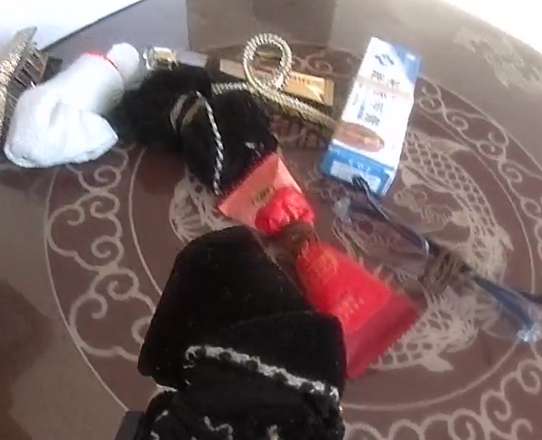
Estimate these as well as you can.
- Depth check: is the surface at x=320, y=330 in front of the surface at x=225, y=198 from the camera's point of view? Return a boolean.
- true
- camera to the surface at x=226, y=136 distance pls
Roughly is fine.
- 10 inches
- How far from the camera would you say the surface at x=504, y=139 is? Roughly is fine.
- 13 inches
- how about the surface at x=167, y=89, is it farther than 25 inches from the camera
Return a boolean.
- false
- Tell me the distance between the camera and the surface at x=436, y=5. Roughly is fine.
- 19 inches
